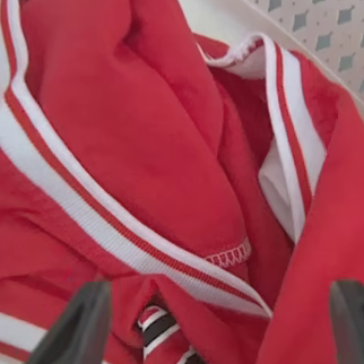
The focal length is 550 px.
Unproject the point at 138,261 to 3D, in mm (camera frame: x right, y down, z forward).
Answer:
(-13, 24, 165)

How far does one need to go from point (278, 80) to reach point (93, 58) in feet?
0.178

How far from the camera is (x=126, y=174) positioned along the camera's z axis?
6.52 inches

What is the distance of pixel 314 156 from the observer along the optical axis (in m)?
0.164

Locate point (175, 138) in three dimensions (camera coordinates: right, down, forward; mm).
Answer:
(-1, -12, 164)

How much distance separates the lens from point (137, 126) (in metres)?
0.163

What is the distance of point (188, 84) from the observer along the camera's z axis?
0.171m

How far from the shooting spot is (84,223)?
0.165 m

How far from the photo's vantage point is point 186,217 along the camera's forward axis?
166 mm

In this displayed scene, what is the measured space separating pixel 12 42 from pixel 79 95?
2.7 cm

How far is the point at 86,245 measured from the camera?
16.7cm

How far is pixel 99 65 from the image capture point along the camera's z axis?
0.163 meters

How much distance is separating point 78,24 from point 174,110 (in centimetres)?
3.7

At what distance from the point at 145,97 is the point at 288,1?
74 millimetres

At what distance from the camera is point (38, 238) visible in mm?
172

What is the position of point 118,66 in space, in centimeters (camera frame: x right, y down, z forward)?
(-1.7, -3.2, 16.2)

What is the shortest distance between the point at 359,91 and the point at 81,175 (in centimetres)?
11.1
